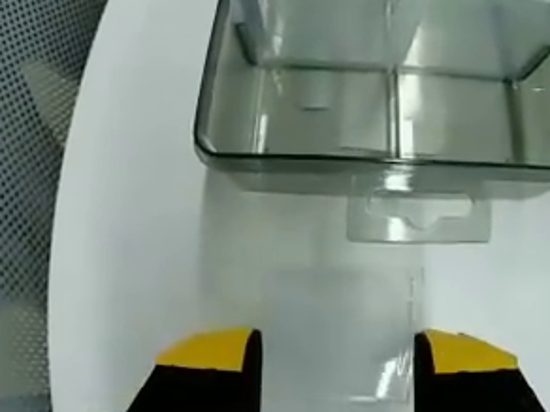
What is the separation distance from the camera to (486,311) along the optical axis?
0.125m

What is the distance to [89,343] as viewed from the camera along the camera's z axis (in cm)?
14.1

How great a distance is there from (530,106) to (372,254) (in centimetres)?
8.3

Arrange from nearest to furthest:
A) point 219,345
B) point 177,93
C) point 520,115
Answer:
point 219,345 → point 520,115 → point 177,93

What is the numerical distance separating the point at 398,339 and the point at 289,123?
0.087 meters

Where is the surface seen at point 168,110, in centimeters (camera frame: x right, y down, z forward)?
(-4.4, -3.7, 15.3)

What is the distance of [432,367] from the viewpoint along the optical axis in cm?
8.4

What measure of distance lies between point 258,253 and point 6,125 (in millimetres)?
128

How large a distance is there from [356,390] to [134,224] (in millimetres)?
100

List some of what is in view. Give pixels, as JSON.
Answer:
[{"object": "clear divider", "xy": [385, 298]}]

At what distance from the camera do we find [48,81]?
16.8 centimetres

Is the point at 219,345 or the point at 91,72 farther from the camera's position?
the point at 91,72

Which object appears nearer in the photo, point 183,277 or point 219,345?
point 219,345

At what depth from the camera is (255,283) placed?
137 mm

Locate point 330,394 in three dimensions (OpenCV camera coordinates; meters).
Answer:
(0.017, 0.066, 0.127)

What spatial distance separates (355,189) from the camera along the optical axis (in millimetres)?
94

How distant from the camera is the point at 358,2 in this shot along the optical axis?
0.107m

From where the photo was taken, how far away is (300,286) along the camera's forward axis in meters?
0.135
